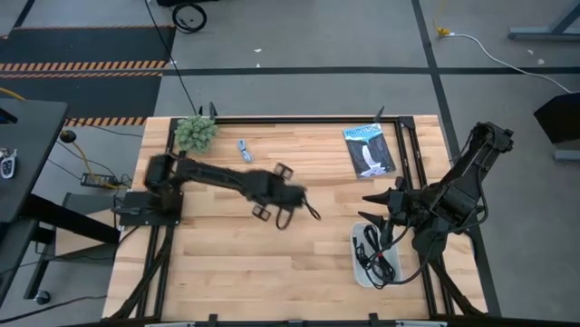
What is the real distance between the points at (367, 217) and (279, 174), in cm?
29.3
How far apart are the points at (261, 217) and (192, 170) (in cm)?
29.9
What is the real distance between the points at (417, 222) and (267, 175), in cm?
37.1
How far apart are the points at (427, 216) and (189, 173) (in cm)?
55.3
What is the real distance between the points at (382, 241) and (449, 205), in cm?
16.2
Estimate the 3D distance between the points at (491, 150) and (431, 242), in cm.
26.6
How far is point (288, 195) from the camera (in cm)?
76.5
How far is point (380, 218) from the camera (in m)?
0.70
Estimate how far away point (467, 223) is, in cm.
60.6
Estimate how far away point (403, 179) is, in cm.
72.6
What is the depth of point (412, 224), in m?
0.68
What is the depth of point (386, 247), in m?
0.67
